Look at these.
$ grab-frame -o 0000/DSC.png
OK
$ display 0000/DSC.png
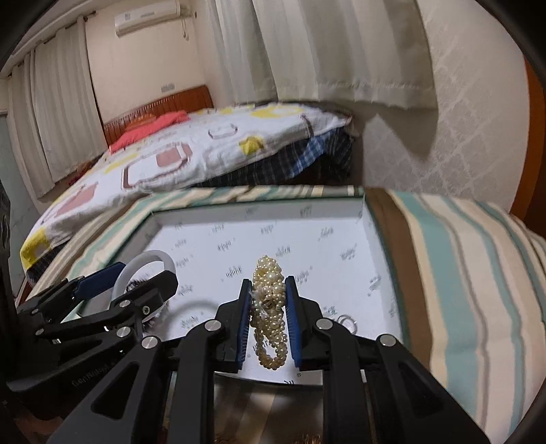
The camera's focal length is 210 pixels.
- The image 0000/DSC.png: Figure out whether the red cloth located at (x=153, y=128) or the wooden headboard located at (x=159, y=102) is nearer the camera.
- the red cloth
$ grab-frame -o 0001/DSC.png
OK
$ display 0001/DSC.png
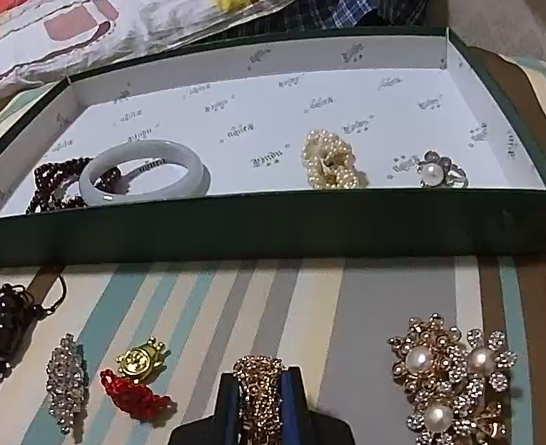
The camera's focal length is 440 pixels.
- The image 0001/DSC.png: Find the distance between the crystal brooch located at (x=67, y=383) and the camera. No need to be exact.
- 14 centimeters
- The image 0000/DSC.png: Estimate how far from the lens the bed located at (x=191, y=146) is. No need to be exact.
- 67 centimeters
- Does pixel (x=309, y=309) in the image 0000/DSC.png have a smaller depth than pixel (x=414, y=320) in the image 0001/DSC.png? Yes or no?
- yes
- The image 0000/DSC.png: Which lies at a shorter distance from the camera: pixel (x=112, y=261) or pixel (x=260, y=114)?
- pixel (x=112, y=261)
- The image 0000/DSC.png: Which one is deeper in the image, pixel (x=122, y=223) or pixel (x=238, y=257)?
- pixel (x=122, y=223)
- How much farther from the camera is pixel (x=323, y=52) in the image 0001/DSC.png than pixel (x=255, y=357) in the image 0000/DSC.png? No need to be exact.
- 18 centimeters
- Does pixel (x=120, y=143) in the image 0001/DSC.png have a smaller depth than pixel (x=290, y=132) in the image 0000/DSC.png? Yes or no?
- yes
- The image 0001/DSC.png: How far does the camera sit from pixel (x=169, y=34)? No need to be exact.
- 67 centimeters
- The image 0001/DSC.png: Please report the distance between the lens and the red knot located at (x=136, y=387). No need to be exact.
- 13 centimeters
